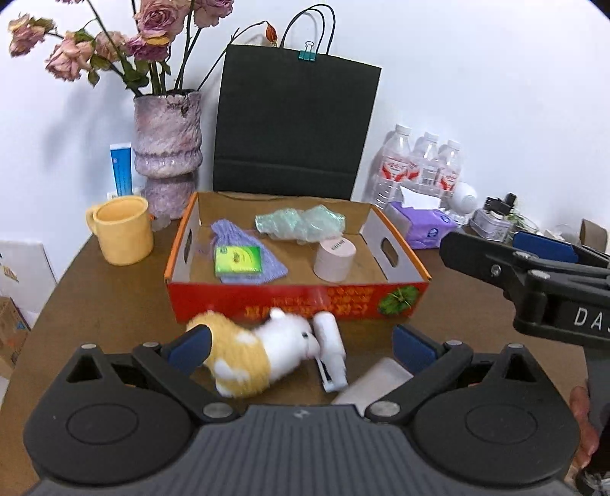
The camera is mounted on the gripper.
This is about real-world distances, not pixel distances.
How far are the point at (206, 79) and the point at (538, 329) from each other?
0.59 m.
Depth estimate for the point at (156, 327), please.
0.31 m.
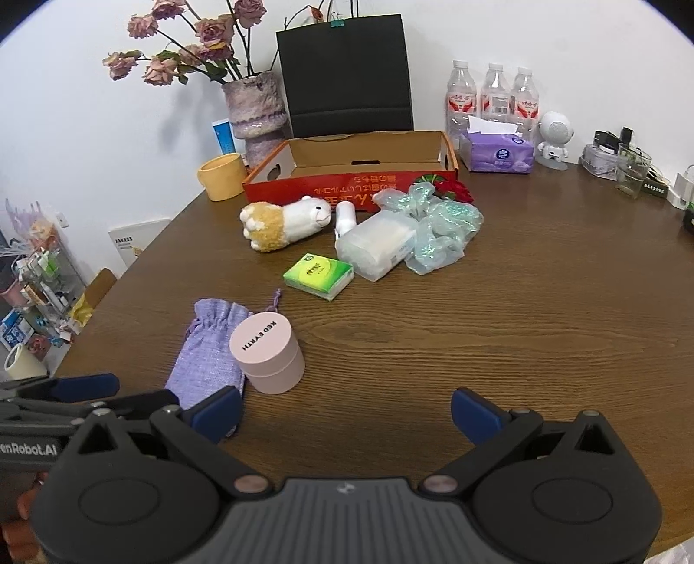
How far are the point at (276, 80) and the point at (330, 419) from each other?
0.75 m.
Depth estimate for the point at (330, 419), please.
0.26 m.
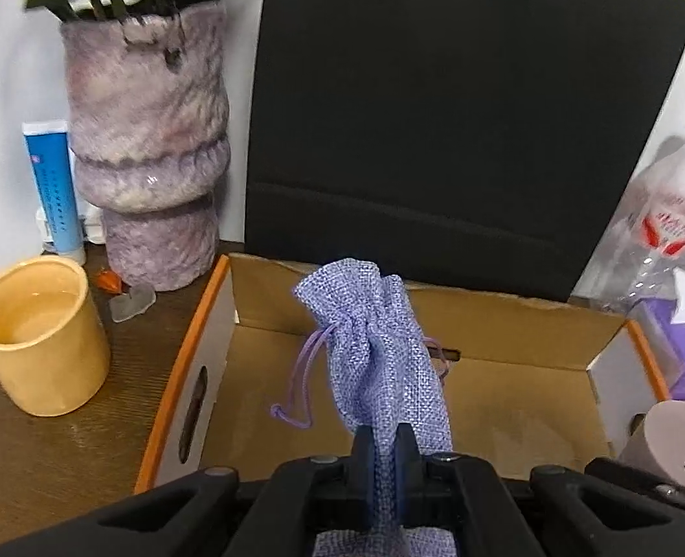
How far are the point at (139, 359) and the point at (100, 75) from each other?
0.21 m.
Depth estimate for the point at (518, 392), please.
0.37 m.
